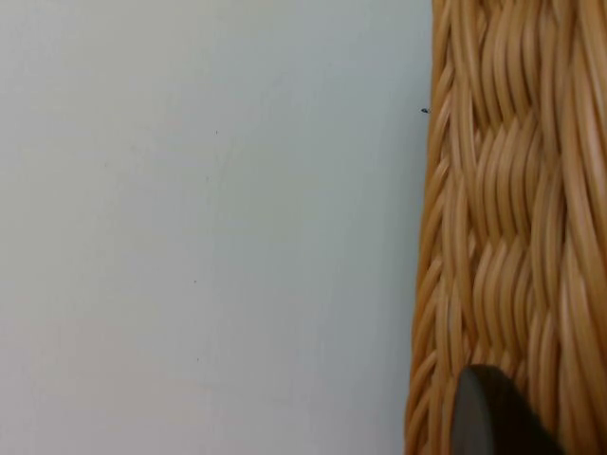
What's the range from the camera to point (397, 429) in cm? No need to be exact. Use a full sentence.
From the lens, point (397, 429) is about 30 cm away.
What is the depth value of point (311, 288) in cm? No need to be exact. Use a full sentence.
Point (311, 288) lies at roughly 28 cm from the camera.
What is the distance between the camera and point (322, 419) in cm? No need to be exact. Use a full sentence.
Point (322, 419) lies at roughly 28 cm from the camera.
what is distance of point (215, 364) to the camera
Use cm. No need to be exact. Use a full sentence.
The distance between the camera and point (215, 364) comes out to 25 cm.
how far is it point (397, 429) to point (133, 238)
Use cm. No need to be exact. Use a full sentence.
In the real scene, point (397, 429) and point (133, 238) are separated by 17 cm, point to point.
